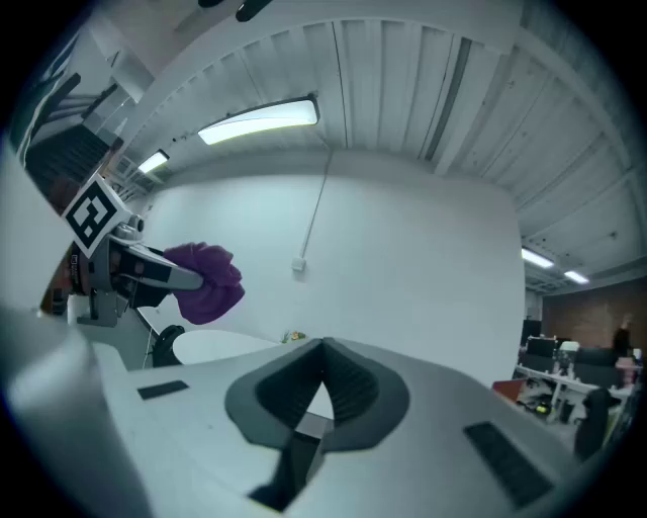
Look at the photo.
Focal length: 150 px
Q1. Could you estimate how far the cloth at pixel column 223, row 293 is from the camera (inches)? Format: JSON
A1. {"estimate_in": 6.8}

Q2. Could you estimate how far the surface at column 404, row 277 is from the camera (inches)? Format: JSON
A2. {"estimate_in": 37.1}

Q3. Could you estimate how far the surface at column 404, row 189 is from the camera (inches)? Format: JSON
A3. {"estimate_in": 43.1}

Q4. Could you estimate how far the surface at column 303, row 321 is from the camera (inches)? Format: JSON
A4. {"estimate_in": 39.2}

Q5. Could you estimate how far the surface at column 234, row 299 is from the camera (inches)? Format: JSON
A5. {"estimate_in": 7.2}

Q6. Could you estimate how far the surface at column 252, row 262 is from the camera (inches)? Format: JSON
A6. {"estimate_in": 46.5}

